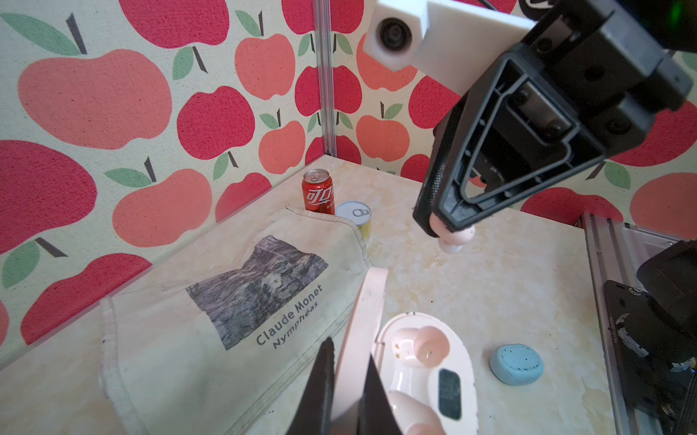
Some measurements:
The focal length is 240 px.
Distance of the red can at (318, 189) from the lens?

48.7 cm

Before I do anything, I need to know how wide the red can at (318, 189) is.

6.1 cm

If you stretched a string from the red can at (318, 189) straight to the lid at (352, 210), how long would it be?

8.1 cm

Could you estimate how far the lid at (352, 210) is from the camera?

50.2 cm

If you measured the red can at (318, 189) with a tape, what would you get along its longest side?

8.5 cm

